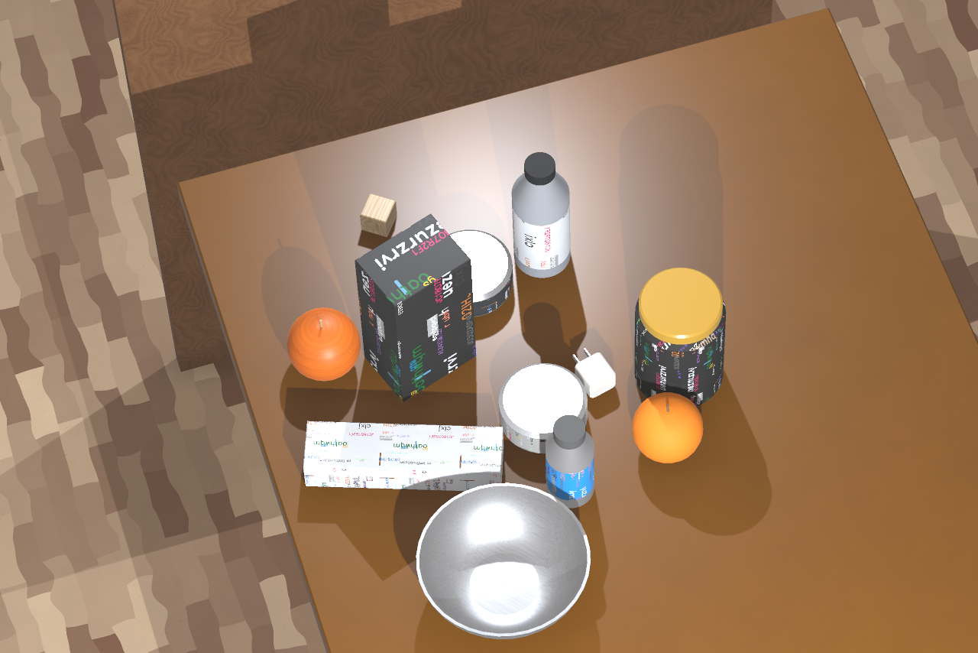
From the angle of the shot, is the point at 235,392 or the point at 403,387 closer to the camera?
the point at 403,387

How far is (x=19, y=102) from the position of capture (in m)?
4.756

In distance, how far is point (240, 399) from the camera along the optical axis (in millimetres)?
4522

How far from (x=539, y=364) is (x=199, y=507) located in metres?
0.814

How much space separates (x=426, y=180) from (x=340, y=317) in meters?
0.223

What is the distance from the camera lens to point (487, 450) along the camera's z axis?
3.693 metres

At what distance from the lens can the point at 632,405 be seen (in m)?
3.759

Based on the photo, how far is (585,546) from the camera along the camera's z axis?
361.9cm

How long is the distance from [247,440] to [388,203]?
2.315 ft

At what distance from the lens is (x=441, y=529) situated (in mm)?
3651

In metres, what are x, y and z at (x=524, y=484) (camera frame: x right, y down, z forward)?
(0.034, 0.150, 3.716)

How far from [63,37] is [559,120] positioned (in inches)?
41.84

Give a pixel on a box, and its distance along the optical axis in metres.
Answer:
[402, 456], 3.692 metres

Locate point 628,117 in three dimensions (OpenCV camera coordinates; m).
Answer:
(0.141, -0.211, 3.940)

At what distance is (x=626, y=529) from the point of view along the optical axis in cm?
368.7

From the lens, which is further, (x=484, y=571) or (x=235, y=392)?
(x=235, y=392)

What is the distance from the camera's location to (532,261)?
3.819 metres

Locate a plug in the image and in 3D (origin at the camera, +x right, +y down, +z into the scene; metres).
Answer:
[594, 374], at (0.102, 0.046, 3.748)
